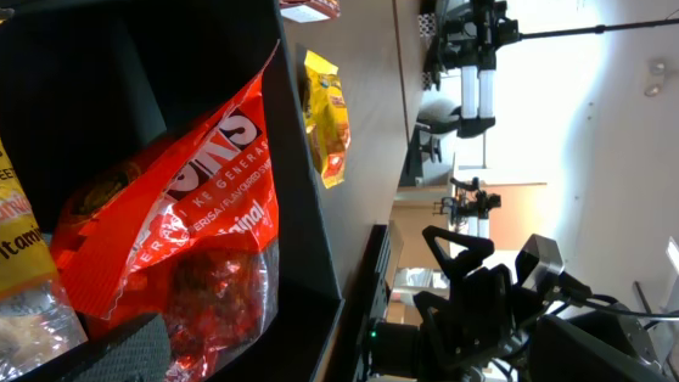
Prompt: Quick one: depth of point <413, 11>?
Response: Point <413, 11> sits about 1005 millimetres away.

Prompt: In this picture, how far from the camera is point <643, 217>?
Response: 3480 millimetres from the camera.

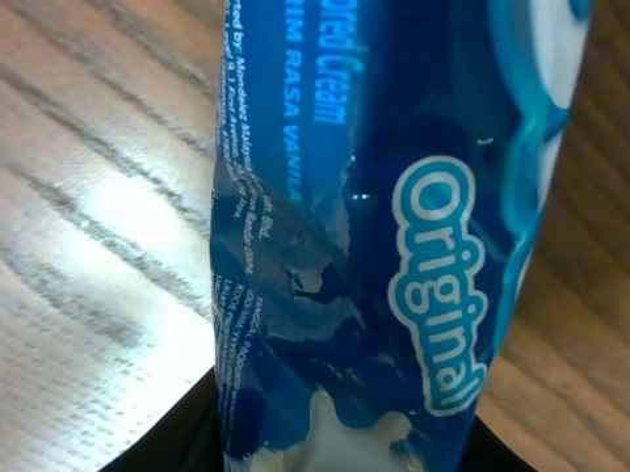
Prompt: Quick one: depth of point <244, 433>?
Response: Point <244, 433> sits about 66 millimetres away.

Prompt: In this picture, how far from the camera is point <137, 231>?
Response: 89 millimetres from the camera.

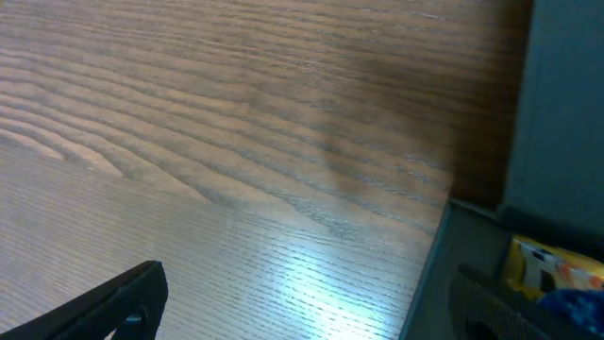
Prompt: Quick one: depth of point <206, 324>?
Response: Point <206, 324> sits about 210 millimetres away.

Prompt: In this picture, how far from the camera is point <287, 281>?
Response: 194 millimetres from the camera.

